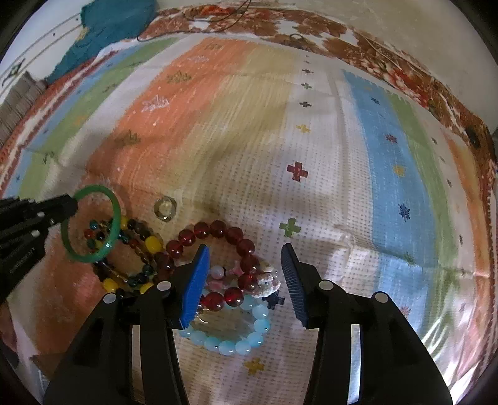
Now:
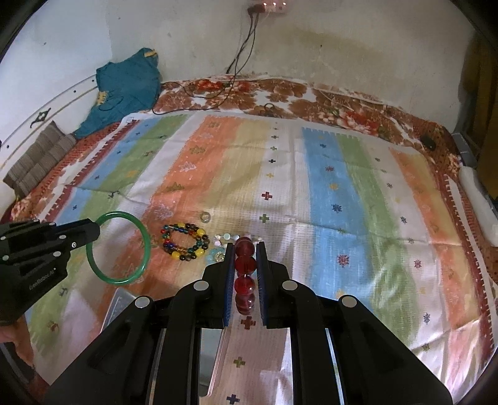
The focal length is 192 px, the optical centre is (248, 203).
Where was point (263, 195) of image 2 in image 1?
[290, 169]
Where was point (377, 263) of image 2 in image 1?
[434, 315]
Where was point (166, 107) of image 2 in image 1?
[155, 33]
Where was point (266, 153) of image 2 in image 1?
[295, 91]
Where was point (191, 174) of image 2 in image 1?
[158, 116]
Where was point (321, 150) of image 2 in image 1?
[374, 106]
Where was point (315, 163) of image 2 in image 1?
[371, 124]
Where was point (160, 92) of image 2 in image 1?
[152, 19]
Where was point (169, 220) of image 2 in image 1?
[107, 207]
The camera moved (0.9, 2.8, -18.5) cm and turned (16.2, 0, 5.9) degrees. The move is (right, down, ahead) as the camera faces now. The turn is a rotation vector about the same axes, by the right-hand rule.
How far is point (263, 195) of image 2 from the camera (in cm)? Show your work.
Same point in image 1: (290, 169)
Lens distortion: small
Without the rotation = (290, 169) rotated by (-16.2, 0, -5.9) degrees = (289, 220)
Shift in x = 289 - 263 = 26 px
Pixels from centre = 289 - 248 = 41 px
Depth = (focal length * move right - pixels from centre * move ahead) / shift = (192 * 0.9 - 41 * (-18.5)) / 26 = (172.8 - (-758.5)) / 26 = 931.3 / 26 = 35.8 cm
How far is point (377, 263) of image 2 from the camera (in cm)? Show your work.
Same point in image 1: (434, 315)
Lens distortion: too large to triangulate
Depth by eye ≈ 25.9 cm
